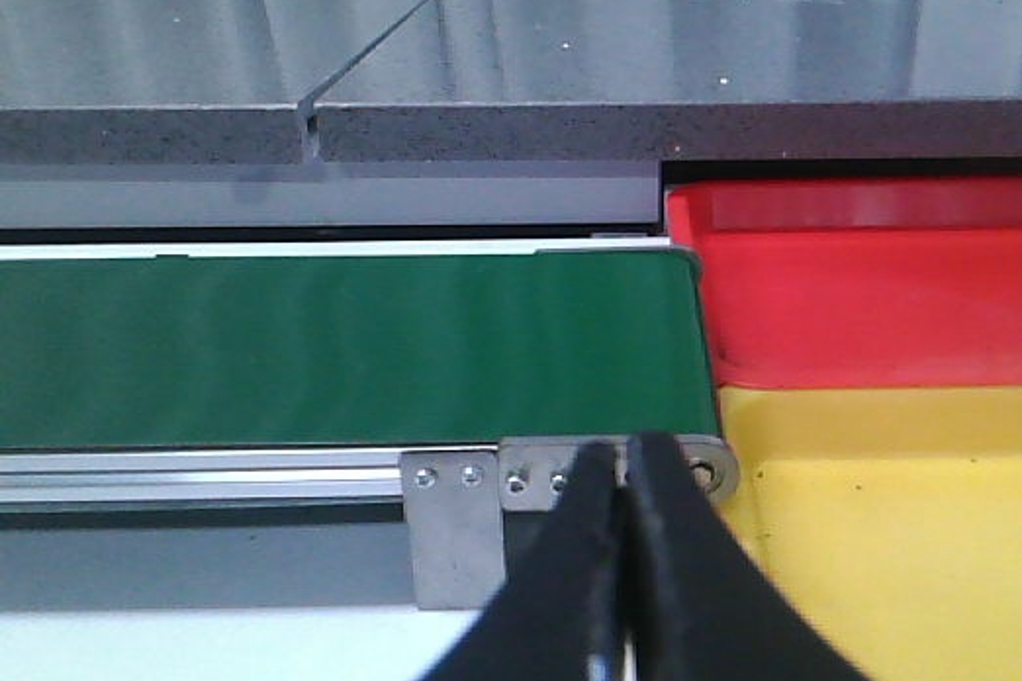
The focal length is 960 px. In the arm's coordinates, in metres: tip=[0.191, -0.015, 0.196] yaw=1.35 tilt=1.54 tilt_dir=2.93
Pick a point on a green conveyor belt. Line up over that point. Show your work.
Green conveyor belt: pixel (163, 351)
Going straight down, the gripper lands: below the picture
Error right in the picture ≈ -0.195 m
Error up in the picture ≈ 0.242 m
Picture right, in the arm's axes = (cos(yaw), sin(yaw)) = (cos(1.35), sin(1.35)) = (0.219, 0.976)
Picture up, in the arm's axes = (-sin(yaw), cos(yaw)) = (-0.976, 0.219)
Move = error right * picture right + error up * picture up = -0.195 * (0.219, 0.976) + 0.242 * (-0.976, 0.219) = (-0.279, -0.137) m
New position = tip + move = (0.191, -0.015) + (-0.279, -0.137) = (-0.088, -0.152) m
Length of the move = sqrt((-0.279)^2 + (-0.137)^2) = 0.311 m
Lined up already (within 0.02 m)? 0.311 >= 0.02, so no
